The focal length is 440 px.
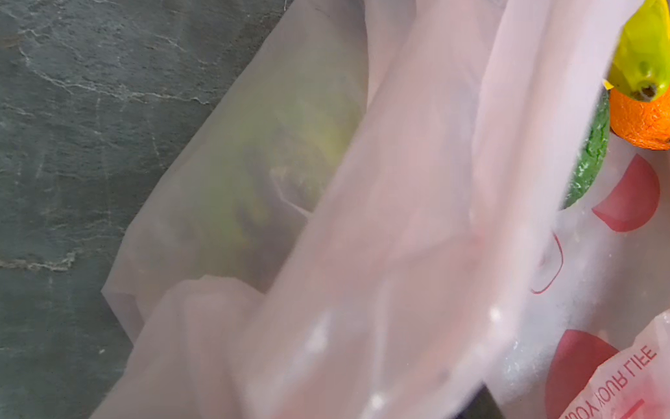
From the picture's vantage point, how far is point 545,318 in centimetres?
22.7

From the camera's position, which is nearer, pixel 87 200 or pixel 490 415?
pixel 490 415

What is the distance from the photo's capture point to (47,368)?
152 millimetres

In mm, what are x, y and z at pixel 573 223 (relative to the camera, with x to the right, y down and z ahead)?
(132, 6, 237)

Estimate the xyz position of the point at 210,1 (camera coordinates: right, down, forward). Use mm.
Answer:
(-51, -80, 171)

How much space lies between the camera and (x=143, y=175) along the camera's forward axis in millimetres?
162

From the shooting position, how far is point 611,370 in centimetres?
21.0

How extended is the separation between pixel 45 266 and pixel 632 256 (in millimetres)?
281

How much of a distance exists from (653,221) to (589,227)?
0.160 ft

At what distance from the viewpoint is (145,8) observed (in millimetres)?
162

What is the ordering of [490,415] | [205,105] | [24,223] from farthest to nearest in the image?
1. [205,105]
2. [24,223]
3. [490,415]

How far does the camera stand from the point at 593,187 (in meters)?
0.244

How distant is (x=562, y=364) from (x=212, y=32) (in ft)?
0.722

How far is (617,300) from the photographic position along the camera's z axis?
24.2cm

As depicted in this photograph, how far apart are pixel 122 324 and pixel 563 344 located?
7.91 inches

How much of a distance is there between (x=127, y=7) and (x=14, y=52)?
0.126 ft

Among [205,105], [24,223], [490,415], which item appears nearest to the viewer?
[490,415]

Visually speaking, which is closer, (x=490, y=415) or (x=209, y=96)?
(x=490, y=415)

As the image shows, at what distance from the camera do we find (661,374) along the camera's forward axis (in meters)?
0.202

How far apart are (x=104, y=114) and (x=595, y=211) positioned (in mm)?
248

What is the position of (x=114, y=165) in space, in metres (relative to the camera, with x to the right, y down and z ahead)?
(-0.077, -0.016, 0.159)

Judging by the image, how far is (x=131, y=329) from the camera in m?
0.160
